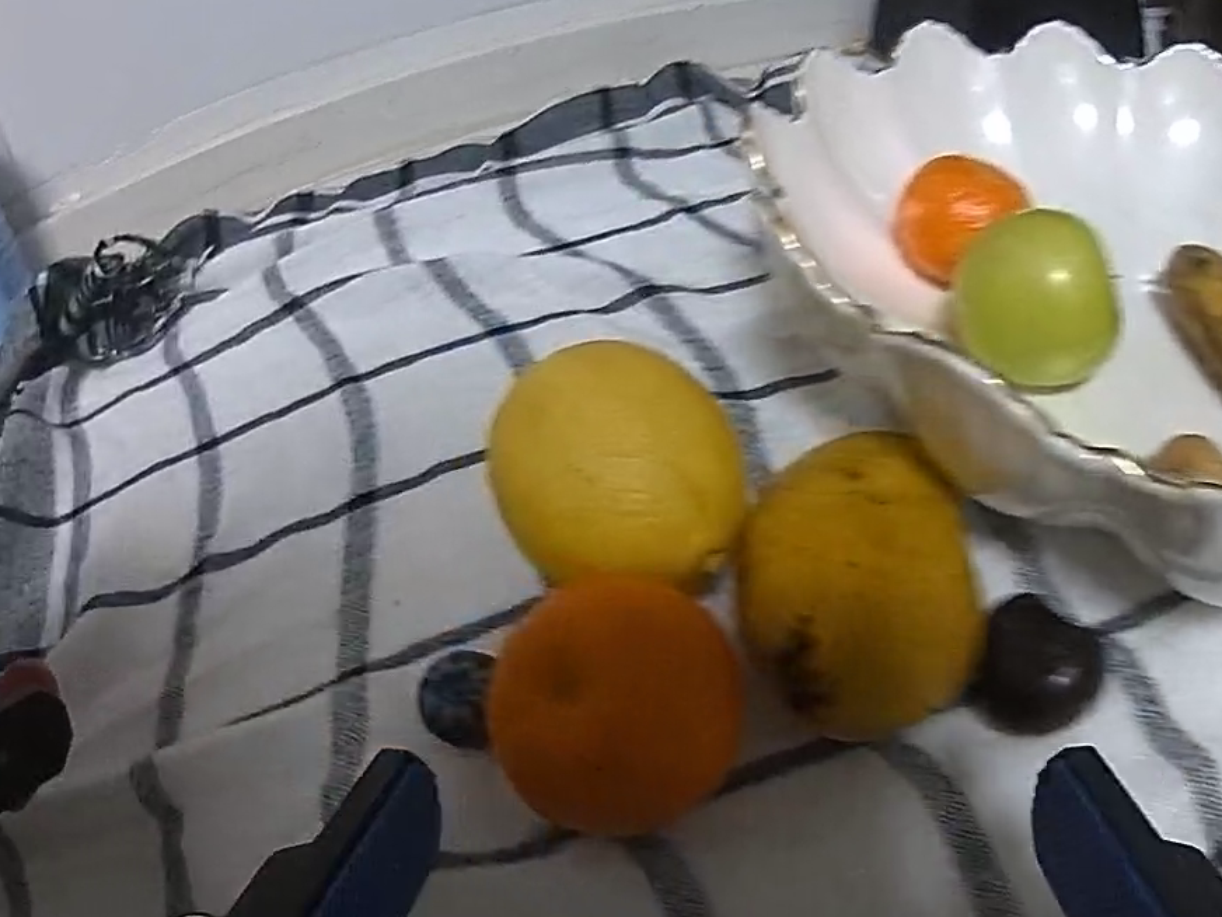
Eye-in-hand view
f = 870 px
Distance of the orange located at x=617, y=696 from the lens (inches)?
The orange located at x=617, y=696 sits about 5.6 inches away.
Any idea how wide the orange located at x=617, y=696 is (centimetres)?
Somewhere near 4.5 centimetres.
